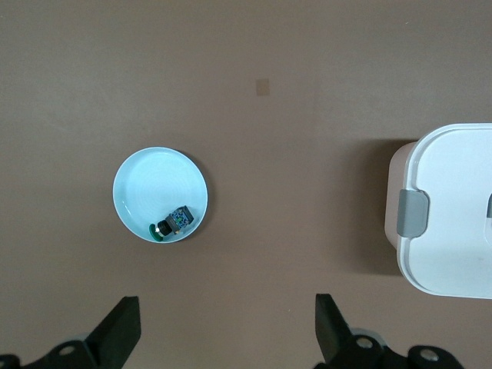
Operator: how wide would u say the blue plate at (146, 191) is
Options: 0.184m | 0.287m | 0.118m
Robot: 0.184m
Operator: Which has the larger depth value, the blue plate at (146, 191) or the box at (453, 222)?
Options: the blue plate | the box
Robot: the blue plate
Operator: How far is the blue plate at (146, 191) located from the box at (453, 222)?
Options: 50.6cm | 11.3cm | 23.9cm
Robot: 50.6cm
